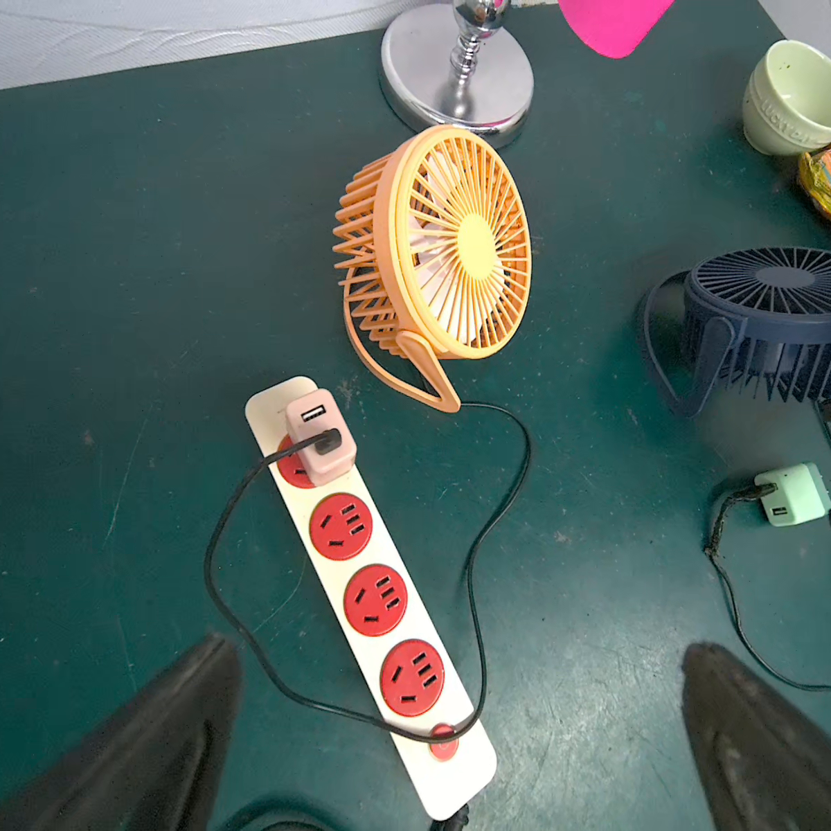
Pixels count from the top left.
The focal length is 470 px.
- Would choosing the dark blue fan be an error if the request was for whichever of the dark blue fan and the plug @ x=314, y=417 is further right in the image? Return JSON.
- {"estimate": "no"}
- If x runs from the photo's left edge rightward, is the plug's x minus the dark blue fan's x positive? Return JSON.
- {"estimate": "no"}
